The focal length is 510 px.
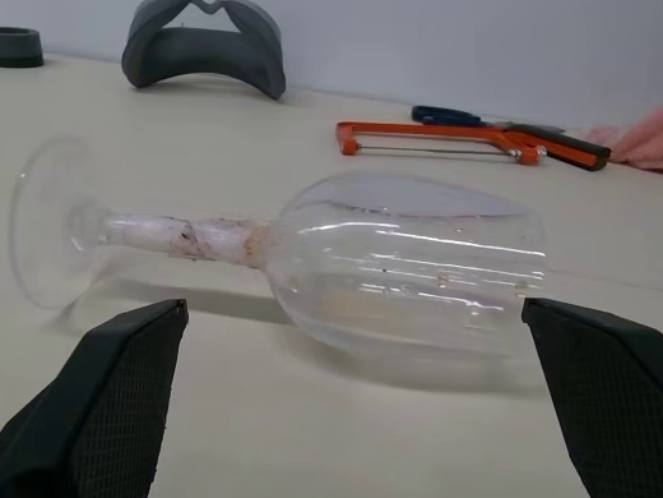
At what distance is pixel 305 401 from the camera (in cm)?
18.1

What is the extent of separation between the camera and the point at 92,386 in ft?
0.20

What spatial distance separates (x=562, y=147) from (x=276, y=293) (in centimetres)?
40.4

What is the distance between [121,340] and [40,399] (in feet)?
0.04

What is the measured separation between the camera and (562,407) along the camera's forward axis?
0.295 ft

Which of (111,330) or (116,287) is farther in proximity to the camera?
(116,287)

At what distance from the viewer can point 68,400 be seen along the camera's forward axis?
60mm

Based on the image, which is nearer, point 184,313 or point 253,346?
point 184,313

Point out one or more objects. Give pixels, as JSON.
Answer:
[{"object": "bowl", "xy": [413, 275]}]

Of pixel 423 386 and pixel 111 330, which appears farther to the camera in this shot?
pixel 423 386

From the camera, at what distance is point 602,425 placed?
0.08 m

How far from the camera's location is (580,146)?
490mm

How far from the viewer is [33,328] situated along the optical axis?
190 mm

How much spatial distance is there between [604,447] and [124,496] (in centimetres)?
7.2

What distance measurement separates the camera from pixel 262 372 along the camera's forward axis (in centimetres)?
19.0

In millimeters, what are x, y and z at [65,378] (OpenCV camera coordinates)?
(-36, 17, 64)

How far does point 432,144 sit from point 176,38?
0.29m

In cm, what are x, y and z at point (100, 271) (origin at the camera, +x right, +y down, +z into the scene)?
(-10.9, 1.1, 22.7)
